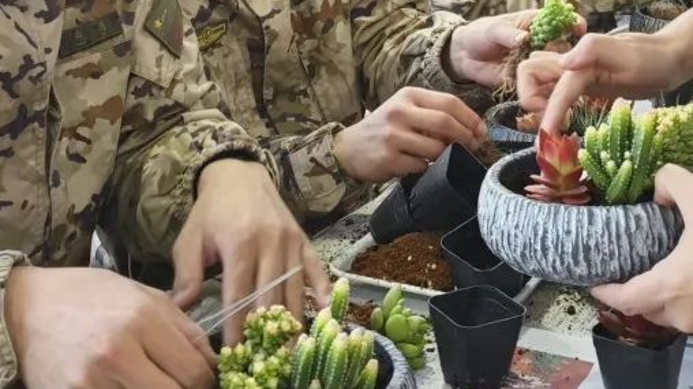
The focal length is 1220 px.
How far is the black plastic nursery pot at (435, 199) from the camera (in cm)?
150.3
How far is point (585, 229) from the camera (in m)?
1.20
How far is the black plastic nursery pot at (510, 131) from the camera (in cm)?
168.8
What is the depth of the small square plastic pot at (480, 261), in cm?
135.7
